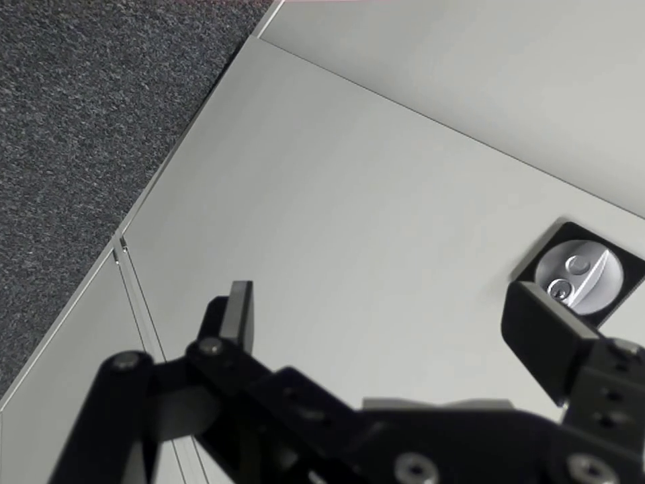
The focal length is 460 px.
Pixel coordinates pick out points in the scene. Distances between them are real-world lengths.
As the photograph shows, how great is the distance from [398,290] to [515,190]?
182 mm

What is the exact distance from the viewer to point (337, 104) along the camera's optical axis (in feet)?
2.68

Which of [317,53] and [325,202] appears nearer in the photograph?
[325,202]

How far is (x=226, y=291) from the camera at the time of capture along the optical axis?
828 mm

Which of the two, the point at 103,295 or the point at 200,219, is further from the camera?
the point at 103,295

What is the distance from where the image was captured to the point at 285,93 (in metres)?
0.94

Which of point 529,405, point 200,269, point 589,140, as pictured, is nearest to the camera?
point 529,405

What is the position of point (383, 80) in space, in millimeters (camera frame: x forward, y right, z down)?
(782, 101, -271)

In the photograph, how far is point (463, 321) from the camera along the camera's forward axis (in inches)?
21.05

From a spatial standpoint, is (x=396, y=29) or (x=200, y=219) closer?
(x=396, y=29)

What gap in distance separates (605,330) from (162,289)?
31.94 inches

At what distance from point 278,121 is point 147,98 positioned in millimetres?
426

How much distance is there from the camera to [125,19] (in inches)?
40.06

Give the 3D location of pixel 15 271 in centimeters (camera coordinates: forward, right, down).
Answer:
(117.5, -82.6, 7.9)

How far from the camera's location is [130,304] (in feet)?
3.46

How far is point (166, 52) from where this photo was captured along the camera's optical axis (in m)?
1.10

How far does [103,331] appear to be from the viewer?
109.3 centimetres

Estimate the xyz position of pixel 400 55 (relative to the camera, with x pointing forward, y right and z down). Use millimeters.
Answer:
(777, 129, -310)

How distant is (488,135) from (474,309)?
0.23 metres

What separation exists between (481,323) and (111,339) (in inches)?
33.96

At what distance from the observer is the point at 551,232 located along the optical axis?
1.681ft

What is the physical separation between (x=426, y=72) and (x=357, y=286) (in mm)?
350

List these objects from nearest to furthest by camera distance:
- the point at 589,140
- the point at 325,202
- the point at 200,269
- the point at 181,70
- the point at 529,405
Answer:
1. the point at 529,405
2. the point at 589,140
3. the point at 325,202
4. the point at 200,269
5. the point at 181,70
